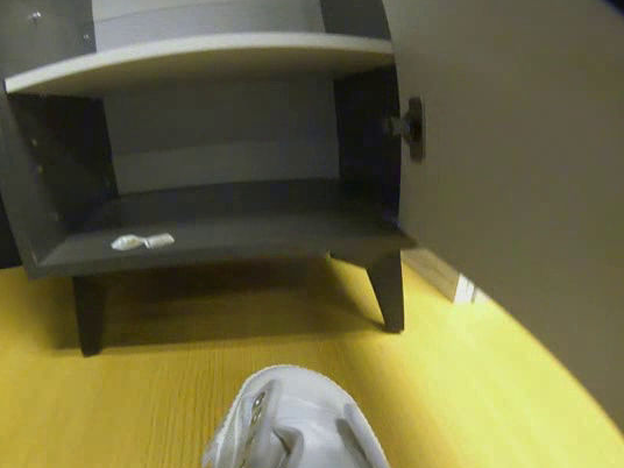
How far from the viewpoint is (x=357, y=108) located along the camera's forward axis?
0.451m

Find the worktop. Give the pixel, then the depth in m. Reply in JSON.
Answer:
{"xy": [28, 445], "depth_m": 0.190}

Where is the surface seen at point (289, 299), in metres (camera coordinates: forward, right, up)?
(0.431, -0.025, -0.086)

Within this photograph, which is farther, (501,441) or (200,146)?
(200,146)

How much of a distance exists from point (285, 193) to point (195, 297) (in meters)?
0.181

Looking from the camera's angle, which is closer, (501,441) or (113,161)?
(501,441)

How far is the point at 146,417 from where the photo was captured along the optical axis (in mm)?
241

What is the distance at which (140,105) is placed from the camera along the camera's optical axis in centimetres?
48.0

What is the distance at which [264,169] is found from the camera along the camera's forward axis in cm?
56.1

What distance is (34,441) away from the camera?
195mm

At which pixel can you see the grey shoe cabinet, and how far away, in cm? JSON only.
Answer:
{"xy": [203, 108], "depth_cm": 50.4}

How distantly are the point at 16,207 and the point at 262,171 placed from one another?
361 mm

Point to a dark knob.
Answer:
[409,129]

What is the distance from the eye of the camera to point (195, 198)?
458 millimetres

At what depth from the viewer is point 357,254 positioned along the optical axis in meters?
0.326

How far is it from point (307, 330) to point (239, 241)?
13.6 centimetres

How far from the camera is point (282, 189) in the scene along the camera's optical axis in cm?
49.0

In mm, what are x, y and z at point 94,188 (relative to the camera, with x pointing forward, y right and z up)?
(435, -271, 82)

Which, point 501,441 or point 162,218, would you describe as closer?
point 501,441

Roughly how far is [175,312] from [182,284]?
73 millimetres
